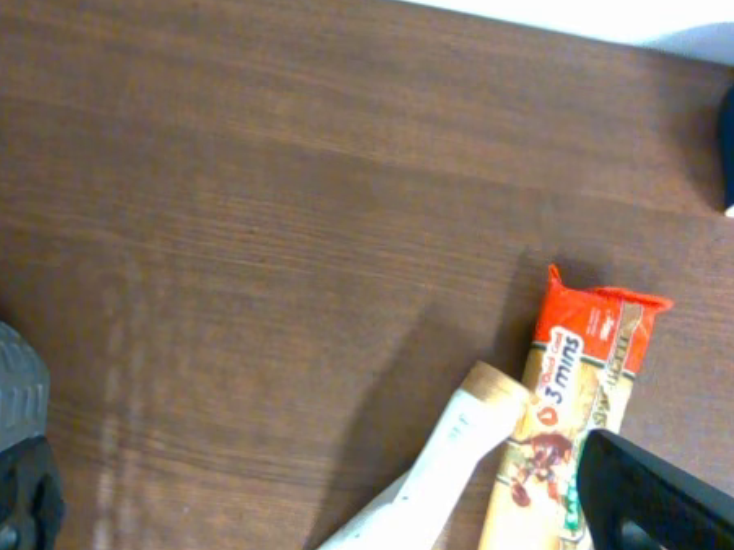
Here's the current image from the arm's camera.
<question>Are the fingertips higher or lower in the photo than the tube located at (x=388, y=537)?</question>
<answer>In the photo, the fingertips appear higher than the tube located at (x=388, y=537).</answer>
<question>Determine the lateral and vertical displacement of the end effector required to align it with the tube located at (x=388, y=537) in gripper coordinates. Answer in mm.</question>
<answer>It's 50 millimeters right and 280 millimeters down.</answer>
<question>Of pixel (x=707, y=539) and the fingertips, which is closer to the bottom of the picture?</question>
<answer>Pixel (x=707, y=539) is closer to the bottom edge than the fingertips.</answer>
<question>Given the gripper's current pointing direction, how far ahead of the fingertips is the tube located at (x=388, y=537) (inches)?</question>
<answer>7.8 inches from the fingertips.</answer>
